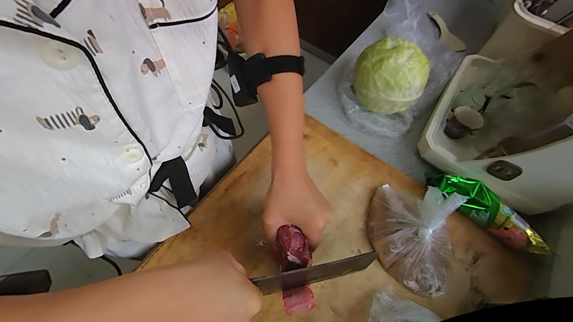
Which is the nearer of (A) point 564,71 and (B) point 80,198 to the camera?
(B) point 80,198

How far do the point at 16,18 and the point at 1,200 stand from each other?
102mm

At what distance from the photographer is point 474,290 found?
40.3 centimetres

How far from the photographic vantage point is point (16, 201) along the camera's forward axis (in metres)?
0.148

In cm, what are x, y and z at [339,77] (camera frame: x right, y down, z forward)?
(13.5, -21.1, 63.3)

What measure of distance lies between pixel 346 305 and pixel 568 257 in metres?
0.453

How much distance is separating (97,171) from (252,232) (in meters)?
0.278

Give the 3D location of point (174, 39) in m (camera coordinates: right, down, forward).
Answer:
(-0.095, -0.104, 0.213)

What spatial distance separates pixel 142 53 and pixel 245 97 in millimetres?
167

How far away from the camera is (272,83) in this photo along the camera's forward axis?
0.315m

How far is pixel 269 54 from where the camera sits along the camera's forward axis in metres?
0.308

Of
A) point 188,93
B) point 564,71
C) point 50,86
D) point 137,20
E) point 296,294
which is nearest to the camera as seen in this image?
point 50,86

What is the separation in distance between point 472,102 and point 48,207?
2.202ft

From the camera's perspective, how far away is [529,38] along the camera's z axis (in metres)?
0.613

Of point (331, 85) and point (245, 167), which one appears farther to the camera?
point (331, 85)

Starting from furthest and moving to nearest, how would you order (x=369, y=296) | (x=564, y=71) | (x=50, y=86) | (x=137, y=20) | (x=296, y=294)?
1. (x=564, y=71)
2. (x=369, y=296)
3. (x=296, y=294)
4. (x=137, y=20)
5. (x=50, y=86)

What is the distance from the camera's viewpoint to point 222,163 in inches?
21.93

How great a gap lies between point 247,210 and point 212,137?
0.475ft

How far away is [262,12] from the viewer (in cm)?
29.6

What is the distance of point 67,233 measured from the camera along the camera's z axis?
211mm

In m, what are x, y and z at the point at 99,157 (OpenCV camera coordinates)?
(-0.145, -0.003, 0.193)

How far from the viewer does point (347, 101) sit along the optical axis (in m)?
0.574

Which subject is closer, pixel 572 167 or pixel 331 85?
pixel 572 167
